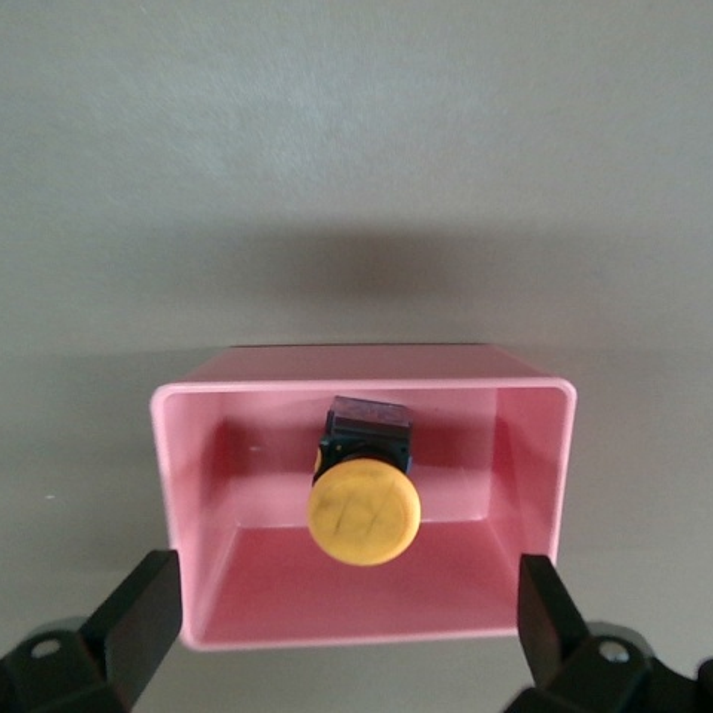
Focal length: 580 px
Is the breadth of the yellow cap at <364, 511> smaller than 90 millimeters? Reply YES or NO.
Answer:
YES
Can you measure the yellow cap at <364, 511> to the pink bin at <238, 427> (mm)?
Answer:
98 millimeters
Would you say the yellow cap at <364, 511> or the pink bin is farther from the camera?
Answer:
the pink bin
